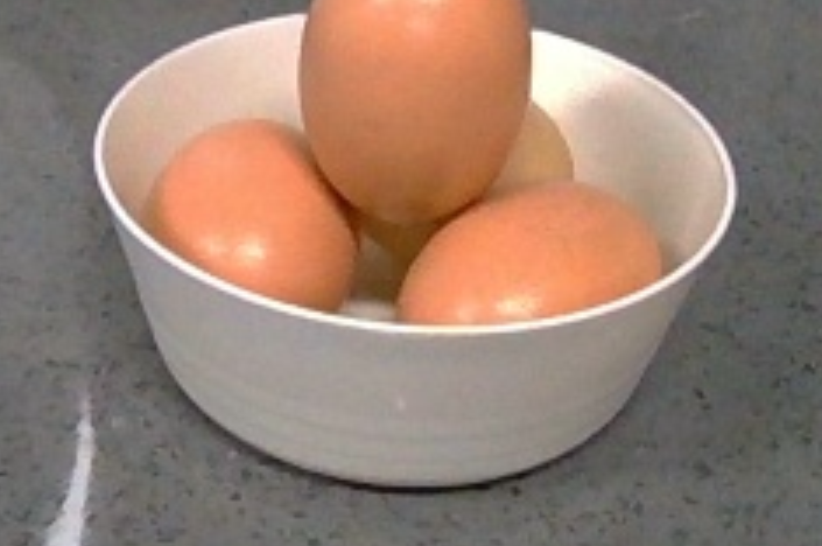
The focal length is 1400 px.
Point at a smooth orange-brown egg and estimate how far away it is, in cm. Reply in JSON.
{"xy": [550, 250], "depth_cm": 24.3}
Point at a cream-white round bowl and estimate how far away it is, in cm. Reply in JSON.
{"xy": [362, 400], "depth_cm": 23.3}
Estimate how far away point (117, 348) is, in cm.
28.7
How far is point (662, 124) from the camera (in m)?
0.283
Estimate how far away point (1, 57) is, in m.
0.402
